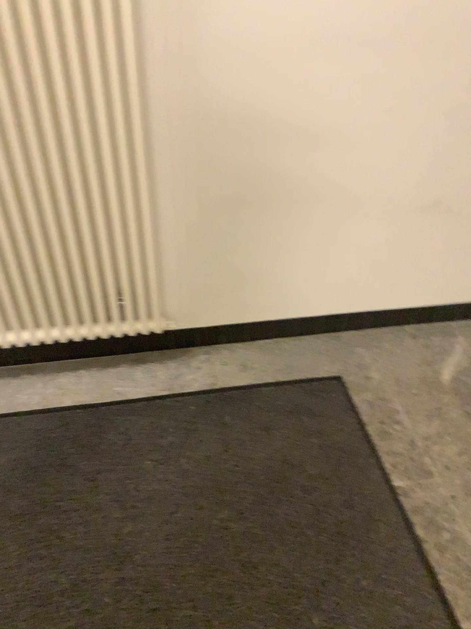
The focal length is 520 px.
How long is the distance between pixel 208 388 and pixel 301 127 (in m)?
0.93

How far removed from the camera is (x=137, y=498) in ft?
4.87

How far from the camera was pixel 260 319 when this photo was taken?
6.61 feet

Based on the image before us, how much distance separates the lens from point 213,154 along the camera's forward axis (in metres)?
1.58

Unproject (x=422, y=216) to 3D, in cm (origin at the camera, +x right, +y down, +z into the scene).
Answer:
(67, -33, 185)

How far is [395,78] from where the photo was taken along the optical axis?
5.01 ft

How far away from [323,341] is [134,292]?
2.53 ft

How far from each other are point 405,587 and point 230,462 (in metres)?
0.57

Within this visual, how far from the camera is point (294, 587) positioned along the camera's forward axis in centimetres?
129

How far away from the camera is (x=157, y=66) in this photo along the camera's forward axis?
1.40 m

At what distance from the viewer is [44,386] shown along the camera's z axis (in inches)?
72.6

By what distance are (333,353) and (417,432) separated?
0.43 meters

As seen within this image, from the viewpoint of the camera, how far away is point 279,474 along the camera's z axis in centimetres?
156

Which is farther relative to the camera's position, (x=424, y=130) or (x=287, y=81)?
(x=424, y=130)

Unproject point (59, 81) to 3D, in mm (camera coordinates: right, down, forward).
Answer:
(-442, -570, 1300)

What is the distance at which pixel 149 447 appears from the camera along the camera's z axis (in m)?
1.63

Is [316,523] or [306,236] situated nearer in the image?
[316,523]

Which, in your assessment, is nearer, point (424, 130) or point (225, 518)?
point (225, 518)

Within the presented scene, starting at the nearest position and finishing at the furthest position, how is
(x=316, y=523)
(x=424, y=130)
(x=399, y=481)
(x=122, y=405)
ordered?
(x=316, y=523) < (x=399, y=481) < (x=424, y=130) < (x=122, y=405)

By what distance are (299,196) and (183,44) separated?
592 mm

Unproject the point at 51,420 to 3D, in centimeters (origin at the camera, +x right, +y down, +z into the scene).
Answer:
(-61, 37, 172)

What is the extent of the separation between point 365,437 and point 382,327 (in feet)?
1.92

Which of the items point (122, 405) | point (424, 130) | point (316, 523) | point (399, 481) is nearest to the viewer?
point (316, 523)
